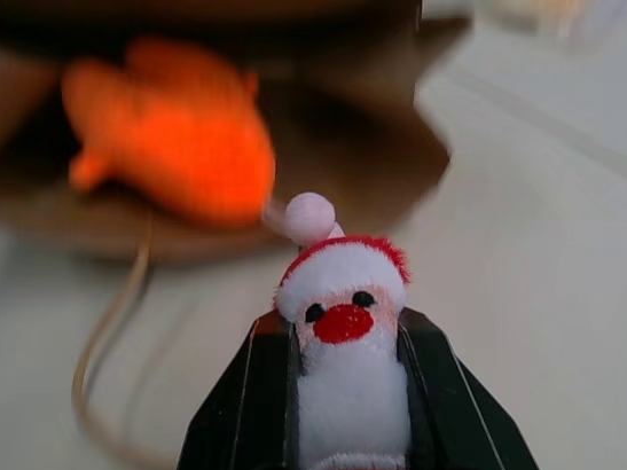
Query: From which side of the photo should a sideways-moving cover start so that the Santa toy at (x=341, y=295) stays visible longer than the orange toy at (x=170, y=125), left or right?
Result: Left
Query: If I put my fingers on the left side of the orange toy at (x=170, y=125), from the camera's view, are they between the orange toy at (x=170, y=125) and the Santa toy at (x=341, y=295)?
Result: No
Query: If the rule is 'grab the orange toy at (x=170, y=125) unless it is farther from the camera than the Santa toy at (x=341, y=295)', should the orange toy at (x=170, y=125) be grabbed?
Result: No
